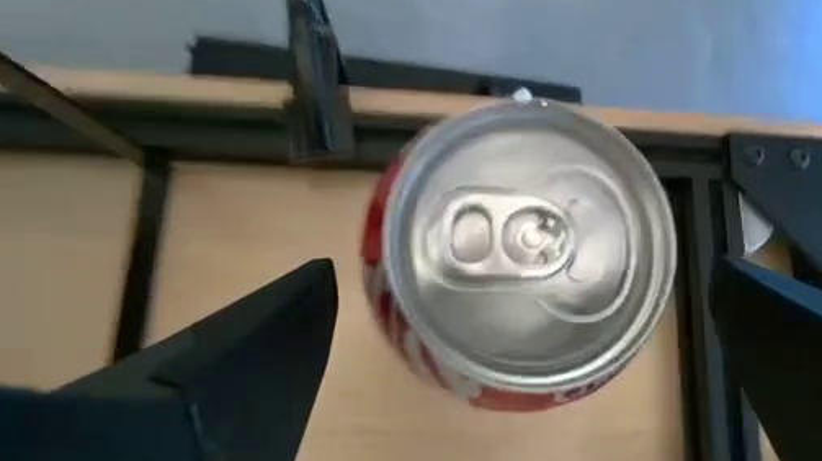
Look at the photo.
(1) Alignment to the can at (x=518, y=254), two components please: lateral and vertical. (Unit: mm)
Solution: 0 mm left / 7 mm up
